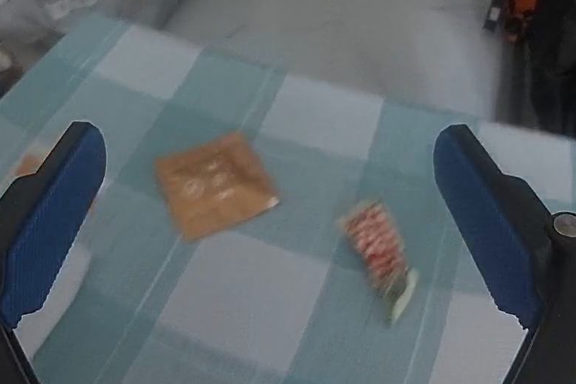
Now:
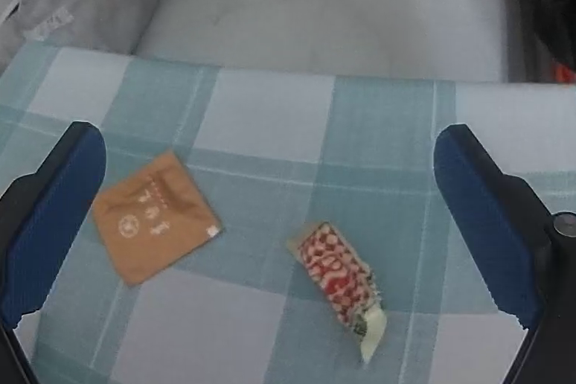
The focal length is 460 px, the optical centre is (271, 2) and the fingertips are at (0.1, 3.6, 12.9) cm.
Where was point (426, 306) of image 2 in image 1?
[442, 284]
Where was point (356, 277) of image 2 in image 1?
[392, 252]
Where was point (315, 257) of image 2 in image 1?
[363, 231]
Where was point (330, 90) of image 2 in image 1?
[380, 107]
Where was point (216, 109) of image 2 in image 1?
[281, 104]
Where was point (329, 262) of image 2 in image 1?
[373, 238]
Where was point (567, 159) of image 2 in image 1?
[556, 191]
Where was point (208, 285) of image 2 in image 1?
[261, 248]
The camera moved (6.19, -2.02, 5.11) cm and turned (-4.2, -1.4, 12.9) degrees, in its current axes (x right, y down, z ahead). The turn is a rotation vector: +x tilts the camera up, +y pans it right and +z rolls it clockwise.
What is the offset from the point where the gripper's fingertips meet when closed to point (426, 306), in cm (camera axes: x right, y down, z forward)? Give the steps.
In image 1: (442, 284)
Lens distortion: too large to triangulate
Depth ≈ 16.4 cm
Right of the camera ≈ 6.9 cm
Down from the camera ≈ 13.6 cm
From the fingertips = (right, down, depth) − fingertips = (6.9, 13.6, 16.4) − (0.1, 3.6, 12.9) = (6.8, 10.0, 3.5) cm
Would closing now pinch that exact spot? no
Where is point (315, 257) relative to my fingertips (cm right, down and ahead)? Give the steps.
In image 1: (363, 231)
Lens distortion: too large to triangulate
Depth ≈ 18.5 cm
Right of the camera ≈ 2.0 cm
Down from the camera ≈ 11.6 cm
From the fingertips = (right, down, depth) − fingertips = (2.0, 11.6, 18.5) − (0.1, 3.6, 12.9) = (1.9, 8.0, 5.6) cm
Would closing now pinch that exact spot? no
